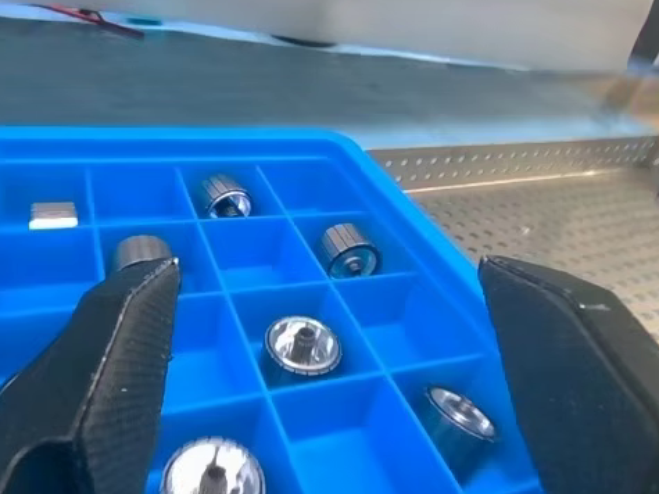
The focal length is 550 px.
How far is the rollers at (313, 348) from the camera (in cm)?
23.5
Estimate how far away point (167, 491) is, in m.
0.164
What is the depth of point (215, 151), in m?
0.315
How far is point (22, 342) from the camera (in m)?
0.201
